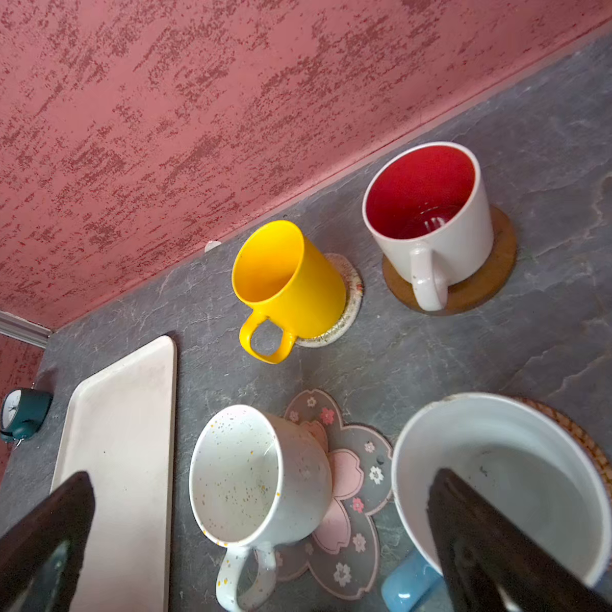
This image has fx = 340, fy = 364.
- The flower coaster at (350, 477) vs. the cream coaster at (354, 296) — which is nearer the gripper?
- The flower coaster is nearest.
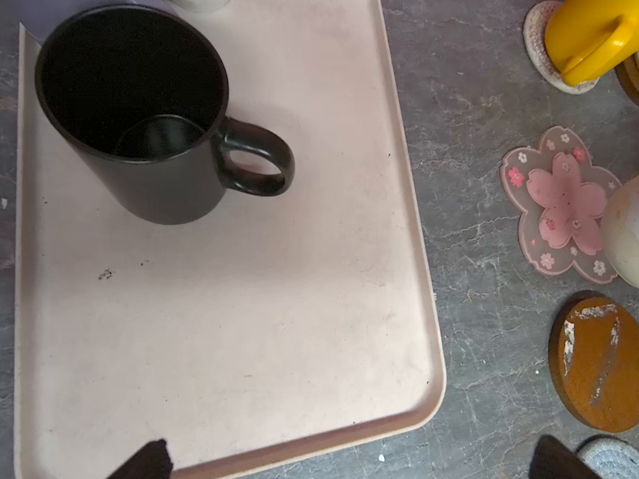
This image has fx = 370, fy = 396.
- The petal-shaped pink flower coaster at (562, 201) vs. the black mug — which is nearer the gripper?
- The black mug is nearest.
